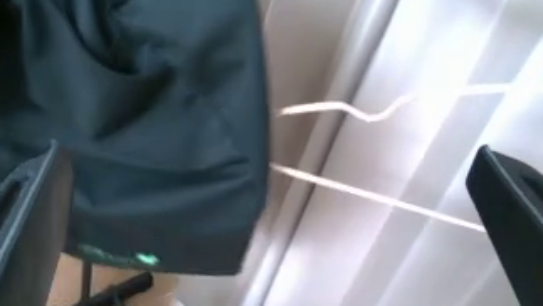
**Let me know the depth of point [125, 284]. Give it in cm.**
143.3

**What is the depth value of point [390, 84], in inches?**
31.8

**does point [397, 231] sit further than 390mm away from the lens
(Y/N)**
Y

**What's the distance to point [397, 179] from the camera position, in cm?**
89.2

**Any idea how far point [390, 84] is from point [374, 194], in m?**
0.203

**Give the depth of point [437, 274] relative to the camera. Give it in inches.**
33.6

